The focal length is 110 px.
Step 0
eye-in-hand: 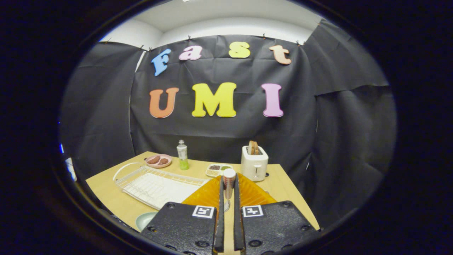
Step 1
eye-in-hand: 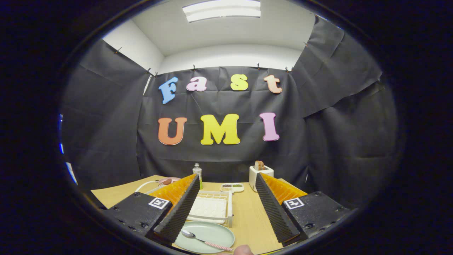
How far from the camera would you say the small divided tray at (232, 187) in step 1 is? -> 686 millimeters
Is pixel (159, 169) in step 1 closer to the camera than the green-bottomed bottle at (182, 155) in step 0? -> No
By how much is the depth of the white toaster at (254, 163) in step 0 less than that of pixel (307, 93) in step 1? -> 383 millimeters
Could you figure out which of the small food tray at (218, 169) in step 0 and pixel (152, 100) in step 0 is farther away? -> Pixel (152, 100) in step 0
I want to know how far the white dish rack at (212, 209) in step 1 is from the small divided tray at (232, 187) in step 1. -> 325 millimeters
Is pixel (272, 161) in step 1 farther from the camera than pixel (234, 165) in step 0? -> Yes
